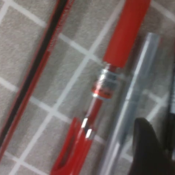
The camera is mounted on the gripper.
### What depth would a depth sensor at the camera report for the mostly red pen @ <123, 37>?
About 11.7 centimetres

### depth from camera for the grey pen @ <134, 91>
About 12.3 centimetres

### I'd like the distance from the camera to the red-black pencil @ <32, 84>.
About 12.6 centimetres

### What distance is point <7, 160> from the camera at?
About 14.2 centimetres

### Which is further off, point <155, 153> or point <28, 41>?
Point <28, 41>

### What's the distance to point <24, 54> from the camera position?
About 12.6 centimetres

